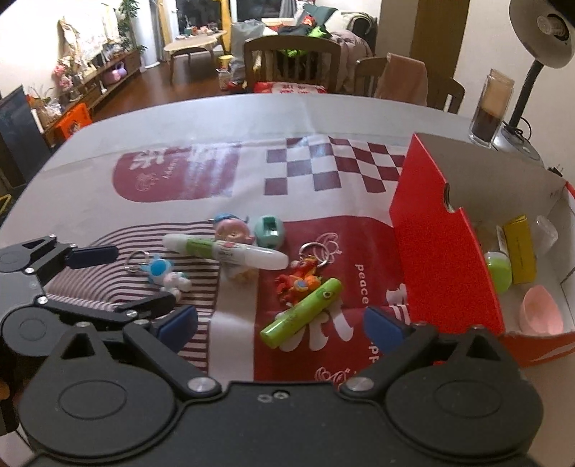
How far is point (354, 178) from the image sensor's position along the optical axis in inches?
12.68

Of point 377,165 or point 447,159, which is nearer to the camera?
point 447,159

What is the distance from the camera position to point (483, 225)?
239 millimetres

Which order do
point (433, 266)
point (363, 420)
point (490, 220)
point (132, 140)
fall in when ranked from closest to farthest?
point (363, 420)
point (433, 266)
point (490, 220)
point (132, 140)

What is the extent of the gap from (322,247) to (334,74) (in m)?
1.147

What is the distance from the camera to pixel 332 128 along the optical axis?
0.421 metres

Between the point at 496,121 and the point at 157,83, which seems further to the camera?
the point at 157,83

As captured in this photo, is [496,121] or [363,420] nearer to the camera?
[363,420]

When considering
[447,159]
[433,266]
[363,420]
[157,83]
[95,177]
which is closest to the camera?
[363,420]

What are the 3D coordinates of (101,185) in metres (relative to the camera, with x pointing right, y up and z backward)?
(-0.284, 0.094, -0.341)

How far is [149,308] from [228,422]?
156 mm

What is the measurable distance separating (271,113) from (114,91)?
11.760ft

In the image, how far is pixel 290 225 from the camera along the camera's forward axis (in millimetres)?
287

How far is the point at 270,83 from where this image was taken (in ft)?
3.413

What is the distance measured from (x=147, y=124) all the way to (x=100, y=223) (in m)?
0.274

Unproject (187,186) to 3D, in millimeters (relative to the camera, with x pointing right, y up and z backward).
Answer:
(-124, 76, -329)

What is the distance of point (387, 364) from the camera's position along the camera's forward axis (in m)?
0.064

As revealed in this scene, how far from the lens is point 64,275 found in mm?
241

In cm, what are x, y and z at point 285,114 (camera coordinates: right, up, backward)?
(0.5, 24.0, -45.1)

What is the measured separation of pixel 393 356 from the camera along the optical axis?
0.067 metres

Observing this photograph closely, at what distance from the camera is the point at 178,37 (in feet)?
9.134

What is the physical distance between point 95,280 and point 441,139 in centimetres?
39.5
